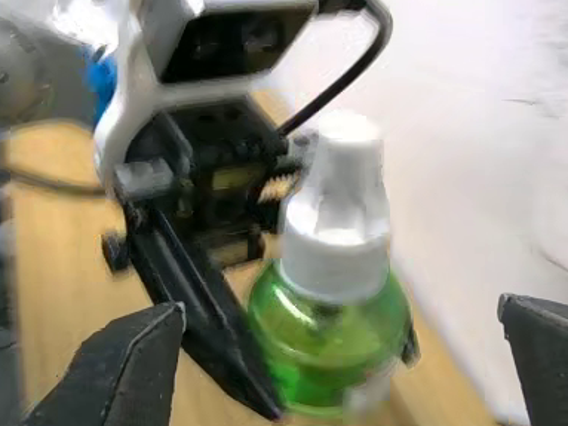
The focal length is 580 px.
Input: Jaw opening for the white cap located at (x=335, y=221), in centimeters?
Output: Approximately 2.7 centimeters.
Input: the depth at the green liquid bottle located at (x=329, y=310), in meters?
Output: About 0.160 meters from the camera.
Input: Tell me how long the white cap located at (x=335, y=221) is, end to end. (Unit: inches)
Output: Somewhere around 2.0 inches.
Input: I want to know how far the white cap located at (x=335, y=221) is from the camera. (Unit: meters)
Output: I'd estimate 0.147 meters.
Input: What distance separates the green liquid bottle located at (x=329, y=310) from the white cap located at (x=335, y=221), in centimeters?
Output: About 2.7 centimeters, straight-line.
